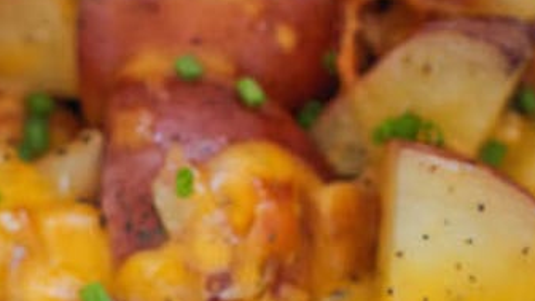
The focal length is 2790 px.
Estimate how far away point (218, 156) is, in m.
0.445
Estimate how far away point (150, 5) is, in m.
0.453
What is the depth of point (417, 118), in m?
0.455
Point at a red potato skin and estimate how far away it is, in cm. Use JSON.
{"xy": [210, 40], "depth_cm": 45.5}
